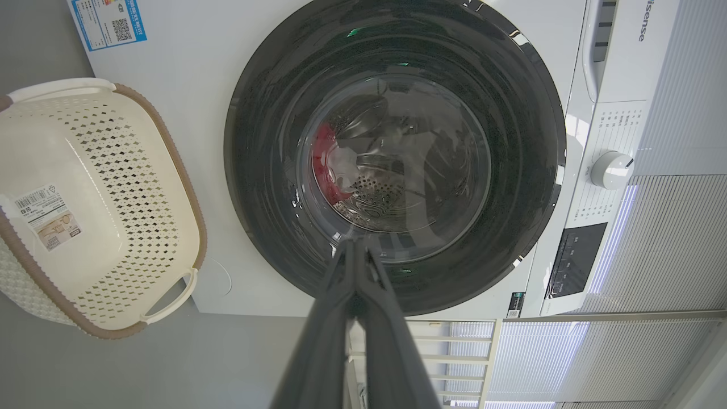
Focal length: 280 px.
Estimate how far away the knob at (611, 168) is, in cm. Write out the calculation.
Actual span ≈ 4.9 cm
Endpoints: (605, 188), (617, 152)
Apparent span = √((617 − 605)² + (188 − 152)²) = 38 px
Depth = focal length × actual span ÷ apparent span = 280 × 4.9 ÷ 38 = 36.1 cm
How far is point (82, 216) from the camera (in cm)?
38.4
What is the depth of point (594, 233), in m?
0.407
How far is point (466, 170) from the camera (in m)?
0.393
